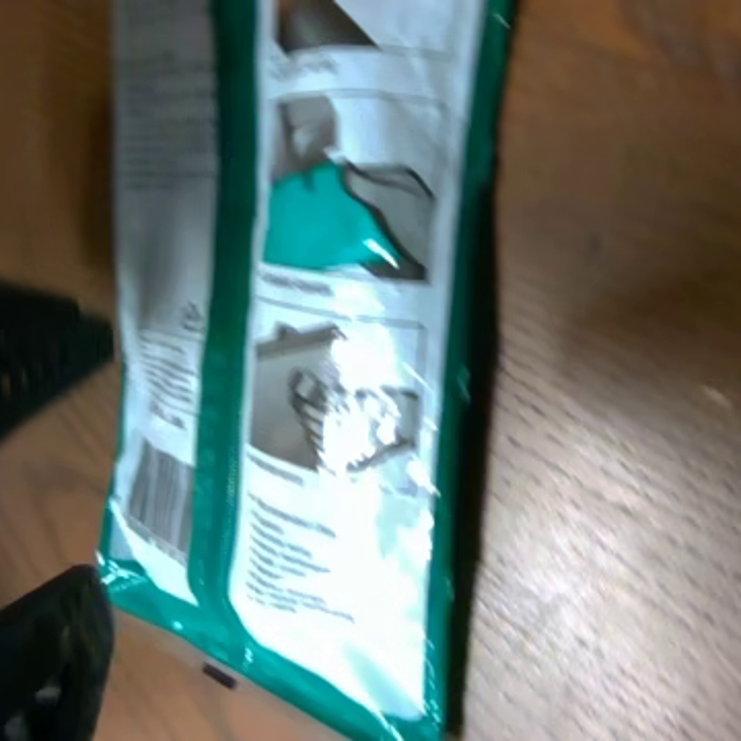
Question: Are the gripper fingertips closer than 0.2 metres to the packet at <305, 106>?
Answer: Yes.

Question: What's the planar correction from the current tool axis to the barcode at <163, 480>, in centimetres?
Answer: Left by 7.4 centimetres, down by 4.1 centimetres.

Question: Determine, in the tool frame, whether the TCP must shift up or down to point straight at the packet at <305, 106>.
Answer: Up.

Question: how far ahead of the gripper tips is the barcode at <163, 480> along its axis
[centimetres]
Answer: Approximately 9.3 centimetres.

